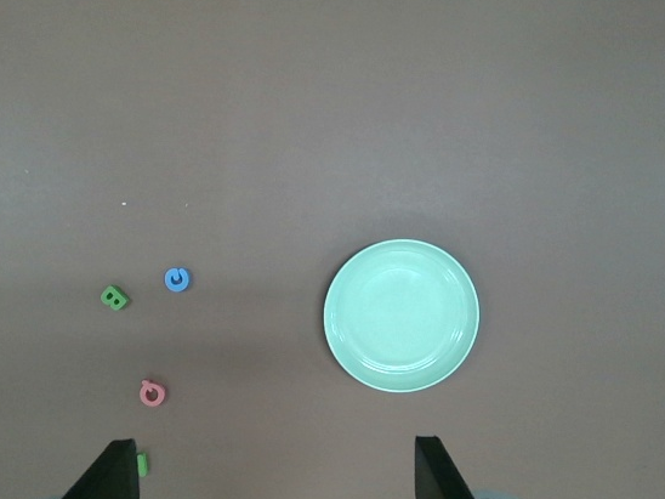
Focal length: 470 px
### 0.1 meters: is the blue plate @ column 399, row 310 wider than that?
Yep.

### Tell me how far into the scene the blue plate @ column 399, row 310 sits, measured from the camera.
61.5 centimeters.

